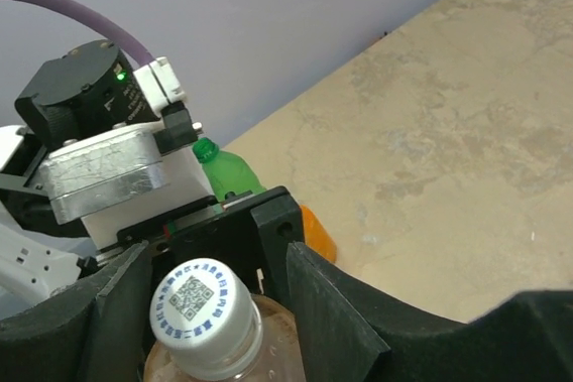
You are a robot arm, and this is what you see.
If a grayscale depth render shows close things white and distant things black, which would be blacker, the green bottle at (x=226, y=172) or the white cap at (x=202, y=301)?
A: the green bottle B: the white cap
A

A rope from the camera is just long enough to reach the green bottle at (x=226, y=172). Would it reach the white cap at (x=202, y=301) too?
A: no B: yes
B

